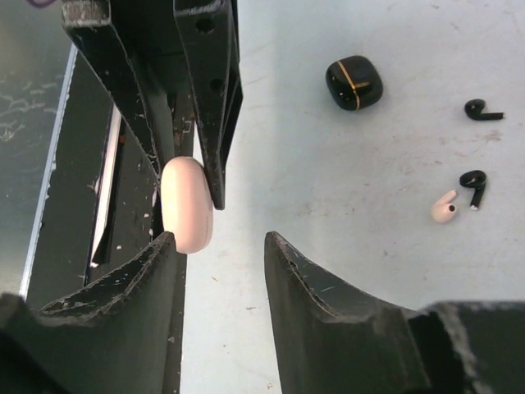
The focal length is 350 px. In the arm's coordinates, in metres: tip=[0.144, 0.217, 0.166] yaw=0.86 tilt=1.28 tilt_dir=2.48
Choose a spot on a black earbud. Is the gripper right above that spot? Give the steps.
Black earbud: at (473, 179)
Spot straight below the gripper: (255, 290)
Error right in the picture ≈ 0.182 m
Error up in the picture ≈ 0.079 m
Picture right, in the arm's axes = (cos(yaw), sin(yaw)) = (cos(0.86), sin(0.86)) = (0.652, 0.758)
Picture up, in the arm's axes = (-sin(yaw), cos(yaw)) = (-0.758, 0.652)
Move = error right × picture right + error up × picture up = 0.182 × (0.652, 0.758) + 0.079 × (-0.758, 0.652) = (0.059, 0.189) m
New position = tip + move = (0.144, 0.217) + (0.059, 0.189) = (0.203, 0.406) m
Distance to move = √(0.059² + 0.189²) = 0.198 m
Lined up (within 0.02 m)? 0.198 ≥ 0.02, so no
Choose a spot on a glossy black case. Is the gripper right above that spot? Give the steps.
Glossy black case: at (354, 82)
Spot straight below the gripper: (255, 290)
Error right in the picture ≈ 0.100 m
Error up in the picture ≈ 0.175 m
Picture right, in the arm's axes = (cos(yaw), sin(yaw)) = (cos(0.86), sin(0.86)) = (0.652, 0.758)
Picture up, in the arm's axes = (-sin(yaw), cos(yaw)) = (-0.758, 0.652)
Move = error right × picture right + error up × picture up = 0.100 × (0.652, 0.758) + 0.175 × (-0.758, 0.652) = (-0.067, 0.190) m
New position = tip + move = (0.144, 0.217) + (-0.067, 0.190) = (0.077, 0.407) m
Distance to move = √((-0.067)² + 0.190²) = 0.201 m
Lined up (within 0.02 m)? 0.201 ≥ 0.02, so no
